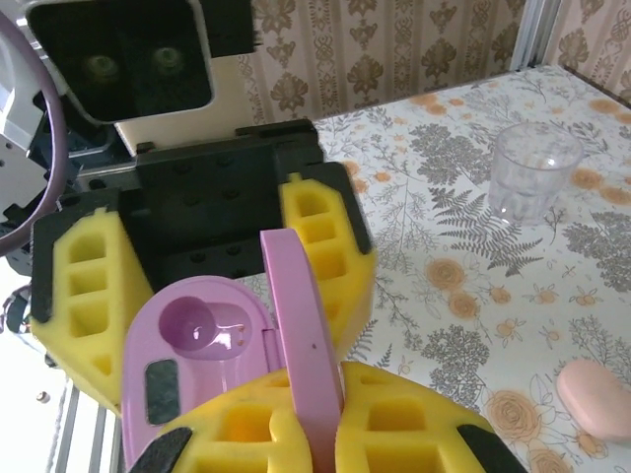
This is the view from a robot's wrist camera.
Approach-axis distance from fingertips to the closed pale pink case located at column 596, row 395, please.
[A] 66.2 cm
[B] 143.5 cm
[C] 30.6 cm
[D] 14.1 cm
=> [D] 14.1 cm
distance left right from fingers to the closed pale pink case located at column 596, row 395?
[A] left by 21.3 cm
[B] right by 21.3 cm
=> [B] right by 21.3 cm
